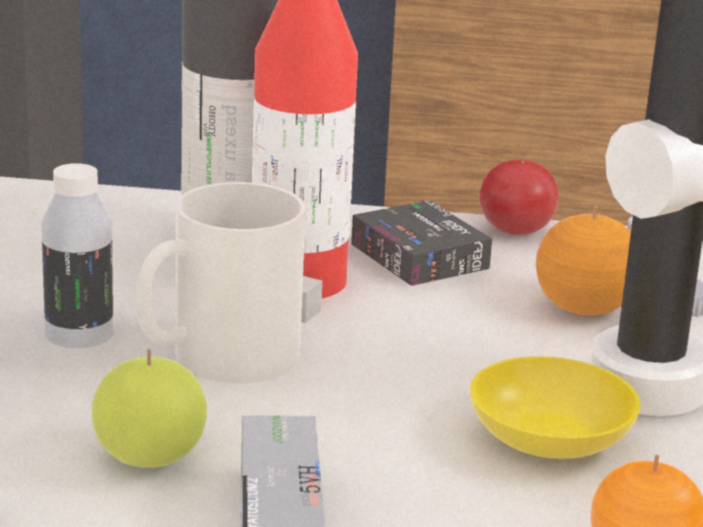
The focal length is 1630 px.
Question: How far is the bowl near [554, 406] from where the picture was taken (inches)? Just the number.
Answer: 43.4

Question: Which one is deeper in the image, the spot at [495, 376] or the spot at [169, 145]?
Answer: spot at [169, 145]

Question: Which of the spot at [187, 261] and the spot at [166, 196] is the camera farther from?
Answer: spot at [166, 196]

Question: distance from the box near [421, 242] to the bottle near [77, 261] (inches)? Just the number.
Answer: 11.5

